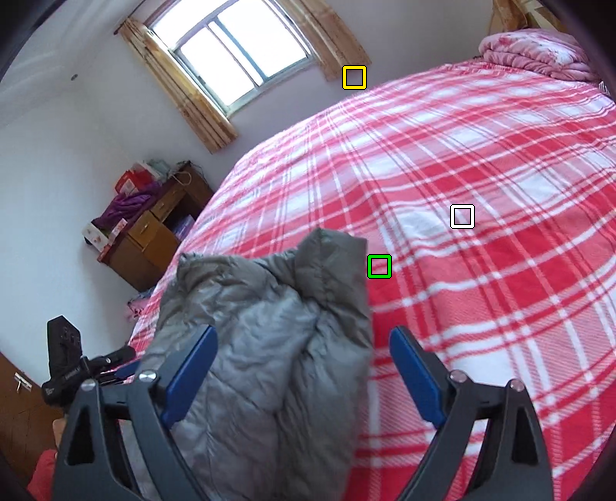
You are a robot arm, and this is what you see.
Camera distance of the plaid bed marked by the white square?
8.8 inches
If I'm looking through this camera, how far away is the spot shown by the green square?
9.8 inches
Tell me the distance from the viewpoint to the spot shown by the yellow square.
55.9 inches
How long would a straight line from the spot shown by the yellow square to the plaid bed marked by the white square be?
74.0 inches
